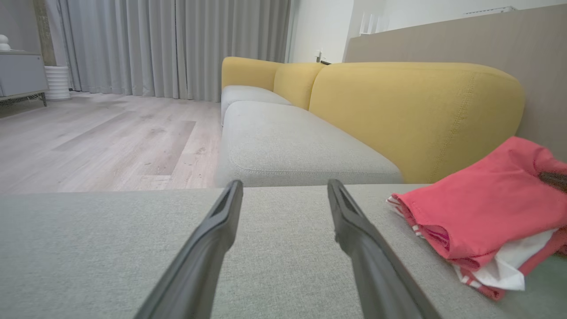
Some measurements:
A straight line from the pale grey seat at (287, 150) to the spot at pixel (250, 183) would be 15.9 centimeters long.
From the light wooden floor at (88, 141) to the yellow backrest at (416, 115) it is 182.8 centimeters.
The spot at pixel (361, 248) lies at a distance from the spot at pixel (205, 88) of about 362.7 centimeters.
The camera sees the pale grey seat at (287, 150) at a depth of 62.6 centimeters.
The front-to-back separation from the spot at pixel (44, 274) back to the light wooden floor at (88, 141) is 118.6 centimeters.
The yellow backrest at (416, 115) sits 70.9 centimeters from the camera.
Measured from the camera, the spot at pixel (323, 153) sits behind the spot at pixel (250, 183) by 11.1 centimeters.
